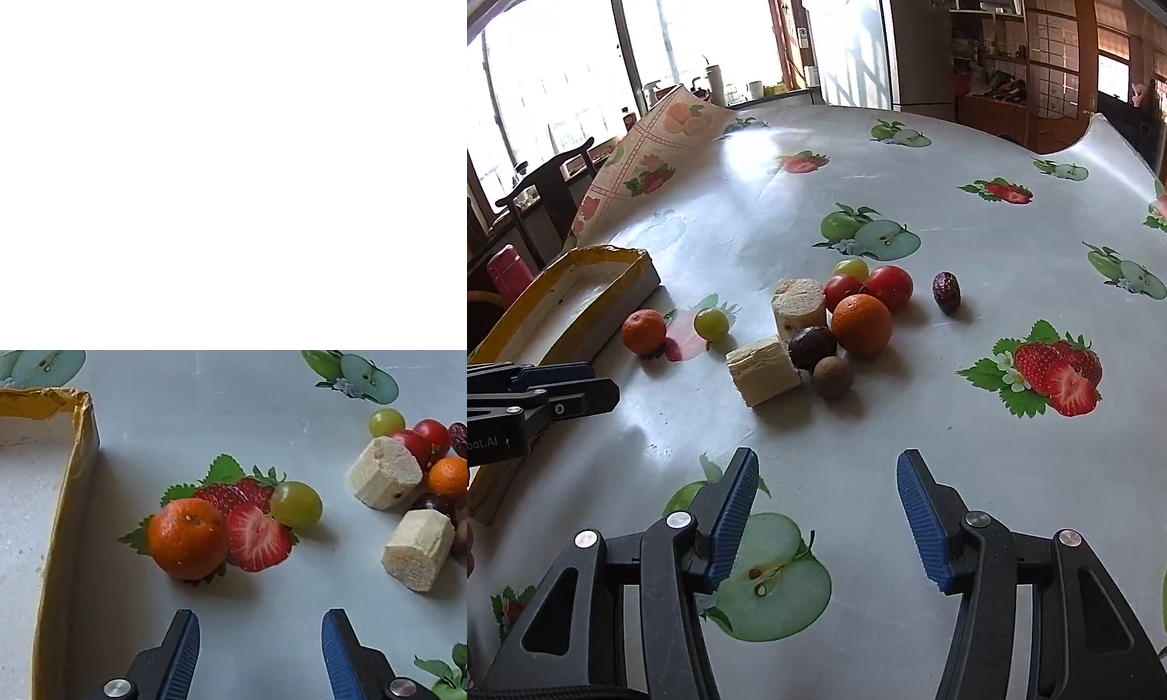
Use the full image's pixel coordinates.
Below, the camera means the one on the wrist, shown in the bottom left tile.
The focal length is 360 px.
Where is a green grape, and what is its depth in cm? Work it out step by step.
Pixel: (295, 504)
Edge pixels: (273, 492), (320, 519)
Size in the image = √((320 − 273)² + (519 − 492)²) = 54 px
Actual size ≈ 2.7 cm
Distance = focal length × actual size / size in the image = 360 × 2.7 / 54 = 18.0 cm
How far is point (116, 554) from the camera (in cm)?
16.1
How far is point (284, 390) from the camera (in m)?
0.238
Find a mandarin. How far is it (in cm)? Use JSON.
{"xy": [187, 537], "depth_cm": 14.2}
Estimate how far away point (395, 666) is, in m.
0.152
